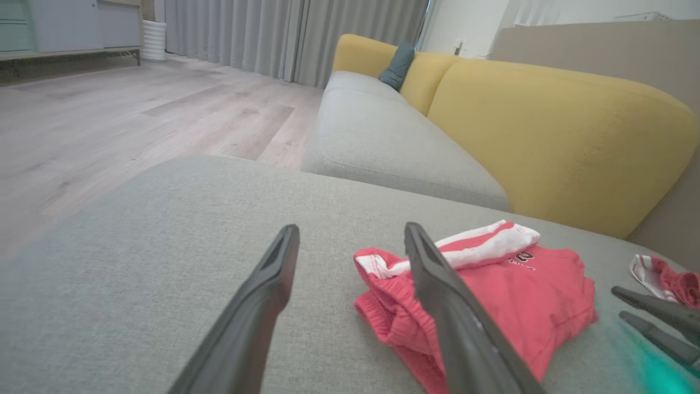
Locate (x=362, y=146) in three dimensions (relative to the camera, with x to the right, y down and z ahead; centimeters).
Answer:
(3.2, -16.0, 69.3)

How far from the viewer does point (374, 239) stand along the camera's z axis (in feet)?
1.049

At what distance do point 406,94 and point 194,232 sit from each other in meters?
2.103

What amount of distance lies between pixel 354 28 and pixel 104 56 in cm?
259.5

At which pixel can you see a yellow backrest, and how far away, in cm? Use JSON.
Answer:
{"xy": [547, 126], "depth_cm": 69.9}

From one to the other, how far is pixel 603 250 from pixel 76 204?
1312 mm

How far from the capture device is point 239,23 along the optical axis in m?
3.116

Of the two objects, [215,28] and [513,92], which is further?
[215,28]

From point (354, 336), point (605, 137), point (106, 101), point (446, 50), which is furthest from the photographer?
point (446, 50)

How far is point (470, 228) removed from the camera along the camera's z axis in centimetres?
39.8

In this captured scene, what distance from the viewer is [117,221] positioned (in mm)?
270

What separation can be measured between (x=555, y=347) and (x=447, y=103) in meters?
1.346

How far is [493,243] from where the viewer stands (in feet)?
0.994

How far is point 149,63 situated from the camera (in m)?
2.518

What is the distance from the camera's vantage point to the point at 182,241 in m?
0.260

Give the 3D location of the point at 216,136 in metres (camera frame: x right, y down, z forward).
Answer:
(-0.715, -0.389, 1.425)

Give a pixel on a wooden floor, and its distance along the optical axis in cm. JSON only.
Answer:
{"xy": [109, 120], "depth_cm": 128.9}

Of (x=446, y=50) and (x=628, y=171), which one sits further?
(x=446, y=50)

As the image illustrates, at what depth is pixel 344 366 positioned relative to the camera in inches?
7.61
